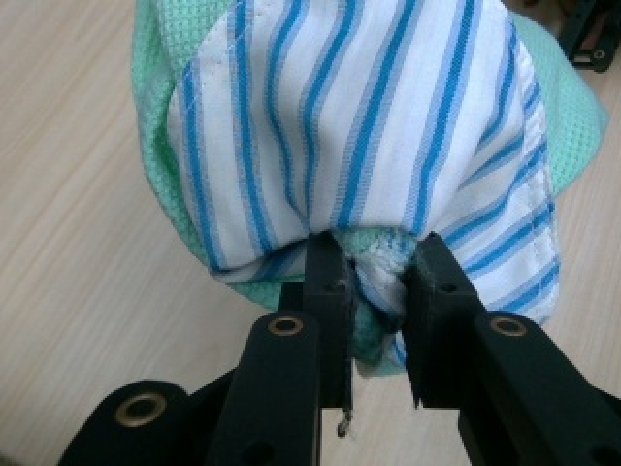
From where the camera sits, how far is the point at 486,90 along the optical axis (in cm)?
8.3

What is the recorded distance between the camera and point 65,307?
24.8 cm

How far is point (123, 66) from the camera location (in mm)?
298

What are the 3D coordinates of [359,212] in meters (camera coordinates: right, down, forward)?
(0.010, -0.004, 0.086)

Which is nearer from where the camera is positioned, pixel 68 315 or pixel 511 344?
pixel 511 344

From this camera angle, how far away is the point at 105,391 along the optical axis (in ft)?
0.774

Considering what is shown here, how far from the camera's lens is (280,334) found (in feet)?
0.224

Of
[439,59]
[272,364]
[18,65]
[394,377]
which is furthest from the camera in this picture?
[18,65]

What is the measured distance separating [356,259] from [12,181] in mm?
267

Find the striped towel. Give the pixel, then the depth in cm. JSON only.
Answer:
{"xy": [359, 125], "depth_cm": 8.3}

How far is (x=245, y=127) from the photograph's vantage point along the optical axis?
0.093 m

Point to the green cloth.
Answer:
(150, 88)

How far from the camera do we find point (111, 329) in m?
0.246

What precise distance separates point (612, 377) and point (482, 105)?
0.249 m

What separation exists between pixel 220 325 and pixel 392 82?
0.649ft

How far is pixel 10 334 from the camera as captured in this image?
243 millimetres

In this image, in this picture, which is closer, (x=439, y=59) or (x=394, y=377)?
(x=439, y=59)

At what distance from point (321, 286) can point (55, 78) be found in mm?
299

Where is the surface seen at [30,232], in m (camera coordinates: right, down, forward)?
(-0.169, -0.001, 0.261)
